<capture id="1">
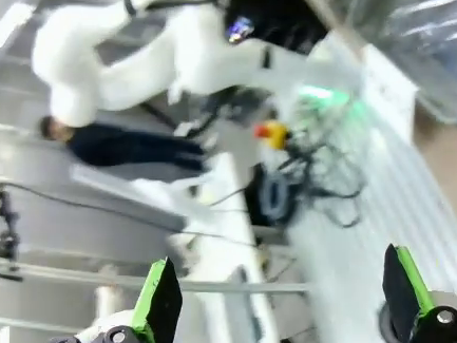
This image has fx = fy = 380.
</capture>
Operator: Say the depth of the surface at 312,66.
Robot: 92.7 cm
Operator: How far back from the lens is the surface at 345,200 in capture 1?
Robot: 83.8 cm
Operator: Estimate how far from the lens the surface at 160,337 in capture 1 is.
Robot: 12.1 cm
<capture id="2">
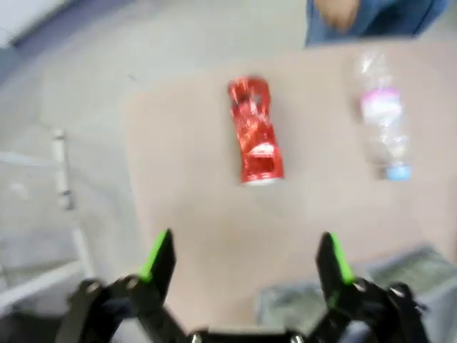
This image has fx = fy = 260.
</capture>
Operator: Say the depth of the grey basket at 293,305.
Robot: 29.4 cm
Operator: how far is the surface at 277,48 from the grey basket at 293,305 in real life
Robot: 119.3 cm
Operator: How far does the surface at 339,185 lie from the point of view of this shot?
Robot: 31.0 cm
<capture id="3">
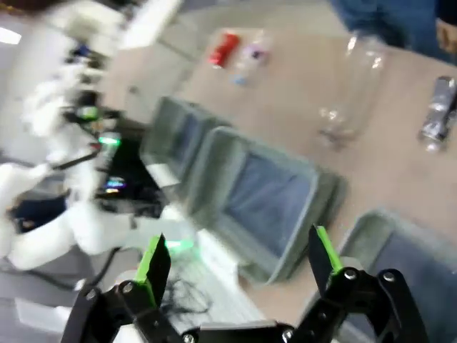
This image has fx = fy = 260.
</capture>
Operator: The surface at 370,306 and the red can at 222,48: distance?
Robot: 83.6 cm
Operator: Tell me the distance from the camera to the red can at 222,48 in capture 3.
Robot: 77.4 cm
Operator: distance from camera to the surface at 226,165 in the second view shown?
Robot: 32.8 cm
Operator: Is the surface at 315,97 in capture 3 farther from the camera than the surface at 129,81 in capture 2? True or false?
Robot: false
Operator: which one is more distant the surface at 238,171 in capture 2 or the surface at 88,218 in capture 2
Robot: the surface at 88,218 in capture 2
